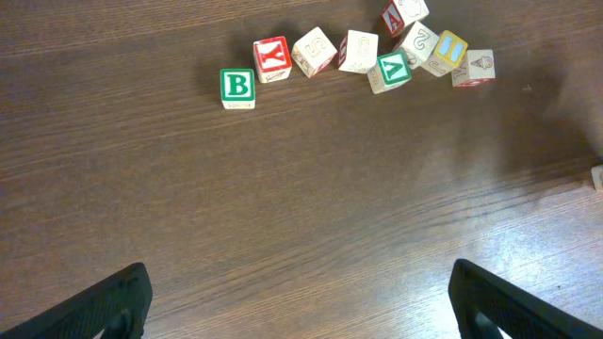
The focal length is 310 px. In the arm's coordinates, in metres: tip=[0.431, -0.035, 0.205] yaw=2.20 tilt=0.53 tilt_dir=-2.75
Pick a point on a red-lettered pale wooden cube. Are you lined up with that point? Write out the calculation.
Red-lettered pale wooden cube: at (270, 50)
Going straight down, the gripper lands at: (272, 215)
Error right in the image ≈ -0.005 m
Error up in the image ≈ 0.155 m
Image right, in the arm's axes = (cos(yaw), sin(yaw)) = (cos(2.20), sin(2.20)) = (-0.589, 0.808)
Image up, in the arm's axes = (-sin(yaw), cos(yaw)) = (-0.808, -0.589)
Move = error right * image right + error up * image up = -0.005 * (-0.589, 0.808) + 0.155 * (-0.808, -0.589) = (-0.122, -0.095) m
Goal = tip + move = (0.431, -0.035) + (-0.122, -0.095) = (0.309, -0.130) m
Distance to move = sqrt((-0.122)^2 + (-0.095)^2) = 0.155 m
Lined up (within 0.02 m)? 0.155 >= 0.02, so no
